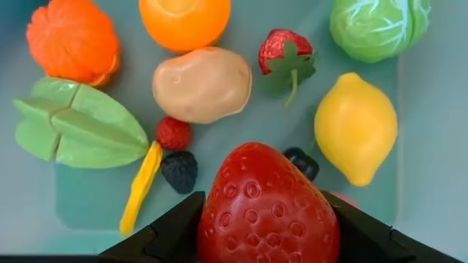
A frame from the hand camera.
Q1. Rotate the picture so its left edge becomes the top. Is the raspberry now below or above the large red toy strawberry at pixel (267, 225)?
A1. above

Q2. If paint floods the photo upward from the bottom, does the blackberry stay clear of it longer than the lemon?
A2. no

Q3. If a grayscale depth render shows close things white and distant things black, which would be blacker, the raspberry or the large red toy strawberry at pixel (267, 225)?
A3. the raspberry

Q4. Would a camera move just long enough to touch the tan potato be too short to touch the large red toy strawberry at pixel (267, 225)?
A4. no

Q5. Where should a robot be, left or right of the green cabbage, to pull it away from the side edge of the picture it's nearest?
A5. left

